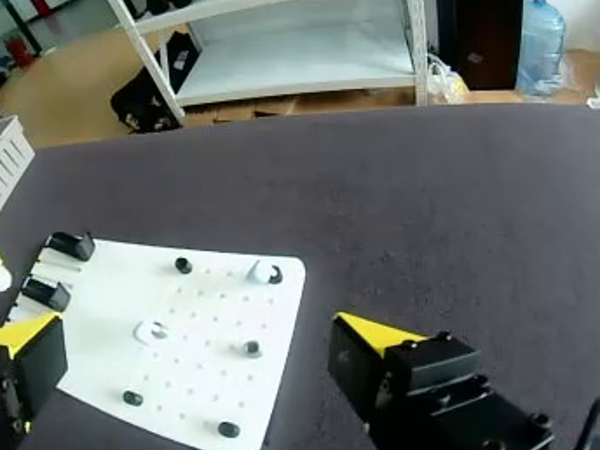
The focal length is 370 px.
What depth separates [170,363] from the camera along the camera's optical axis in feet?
0.842

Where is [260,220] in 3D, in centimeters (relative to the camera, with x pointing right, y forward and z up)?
(-3.5, 33.1, 0.4)

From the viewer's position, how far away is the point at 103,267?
0.321m

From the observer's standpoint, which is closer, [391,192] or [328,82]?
[391,192]

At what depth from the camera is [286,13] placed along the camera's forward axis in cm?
163.0

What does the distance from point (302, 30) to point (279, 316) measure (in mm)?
1778

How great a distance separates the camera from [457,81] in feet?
4.357

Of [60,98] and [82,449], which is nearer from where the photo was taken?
[82,449]

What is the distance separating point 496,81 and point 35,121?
295.7 centimetres

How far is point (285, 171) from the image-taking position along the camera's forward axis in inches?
14.18

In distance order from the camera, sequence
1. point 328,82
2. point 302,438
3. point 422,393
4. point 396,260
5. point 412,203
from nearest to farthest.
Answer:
point 422,393, point 302,438, point 396,260, point 412,203, point 328,82

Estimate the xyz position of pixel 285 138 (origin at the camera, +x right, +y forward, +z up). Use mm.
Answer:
(-14, 387, 92)

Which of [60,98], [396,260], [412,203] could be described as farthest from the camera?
[60,98]

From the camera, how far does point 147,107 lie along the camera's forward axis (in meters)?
1.584

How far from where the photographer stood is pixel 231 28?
1.731m

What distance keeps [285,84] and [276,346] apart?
1.386 meters

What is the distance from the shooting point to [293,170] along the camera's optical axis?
359 millimetres

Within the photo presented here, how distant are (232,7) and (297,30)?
2.049ft

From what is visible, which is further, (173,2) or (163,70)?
(163,70)

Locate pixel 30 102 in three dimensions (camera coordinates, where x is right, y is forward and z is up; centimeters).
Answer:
(-228.5, 243.5, 106.0)

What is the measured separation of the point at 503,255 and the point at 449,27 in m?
1.428

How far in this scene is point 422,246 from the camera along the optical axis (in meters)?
0.286

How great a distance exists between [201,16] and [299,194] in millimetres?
1195
